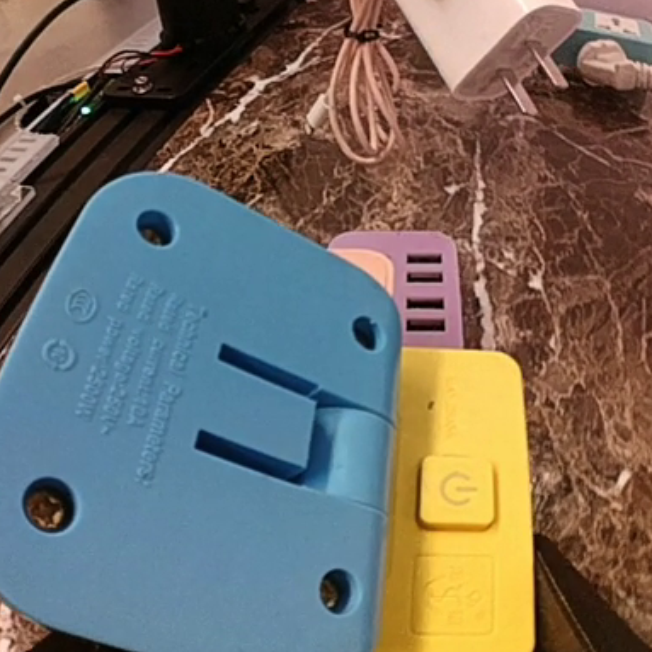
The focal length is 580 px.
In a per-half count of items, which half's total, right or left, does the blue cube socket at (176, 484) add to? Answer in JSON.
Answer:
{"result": "left"}
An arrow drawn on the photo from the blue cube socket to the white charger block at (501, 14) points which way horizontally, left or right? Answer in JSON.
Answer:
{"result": "right"}
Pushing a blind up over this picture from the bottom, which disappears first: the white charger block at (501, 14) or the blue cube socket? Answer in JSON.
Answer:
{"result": "the blue cube socket"}
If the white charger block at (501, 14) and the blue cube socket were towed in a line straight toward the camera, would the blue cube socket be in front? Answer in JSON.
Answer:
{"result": "yes"}
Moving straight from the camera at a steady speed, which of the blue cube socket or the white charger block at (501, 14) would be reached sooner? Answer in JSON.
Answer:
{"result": "the blue cube socket"}
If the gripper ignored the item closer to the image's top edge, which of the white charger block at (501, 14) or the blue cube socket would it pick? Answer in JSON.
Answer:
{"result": "the blue cube socket"}
